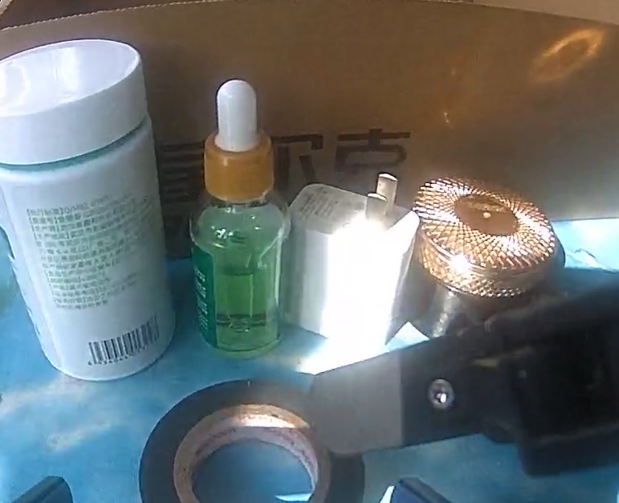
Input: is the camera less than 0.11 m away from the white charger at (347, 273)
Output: no
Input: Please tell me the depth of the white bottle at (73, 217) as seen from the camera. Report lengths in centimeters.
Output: ~15.8 cm
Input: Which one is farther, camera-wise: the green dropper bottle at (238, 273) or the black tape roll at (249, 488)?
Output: the green dropper bottle
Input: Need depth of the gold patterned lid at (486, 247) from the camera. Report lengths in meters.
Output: ~0.210 m
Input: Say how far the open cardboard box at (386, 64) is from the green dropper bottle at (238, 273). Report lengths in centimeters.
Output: ~9.6 cm
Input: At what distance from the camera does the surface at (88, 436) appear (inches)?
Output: ~7.4 in
